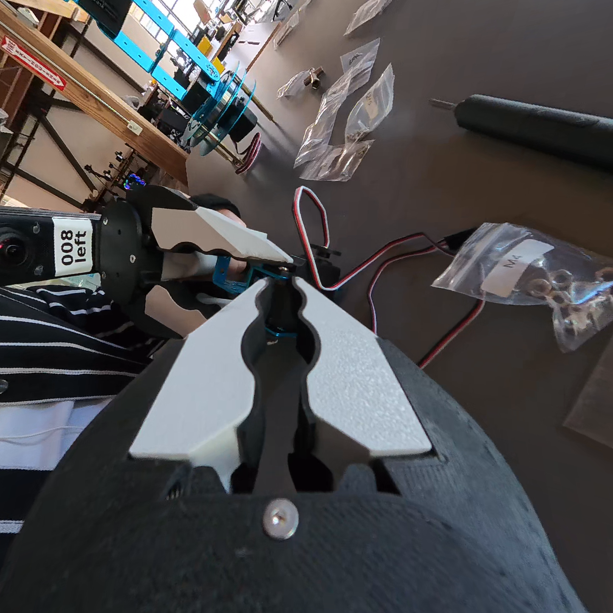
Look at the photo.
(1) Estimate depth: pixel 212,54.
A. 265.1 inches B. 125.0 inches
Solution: B. 125.0 inches
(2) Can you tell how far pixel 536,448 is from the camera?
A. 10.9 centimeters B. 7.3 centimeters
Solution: A. 10.9 centimeters
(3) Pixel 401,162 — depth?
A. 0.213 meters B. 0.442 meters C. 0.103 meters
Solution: A. 0.213 meters
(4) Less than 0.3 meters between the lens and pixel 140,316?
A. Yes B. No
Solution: A. Yes
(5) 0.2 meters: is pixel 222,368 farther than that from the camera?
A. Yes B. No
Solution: B. No
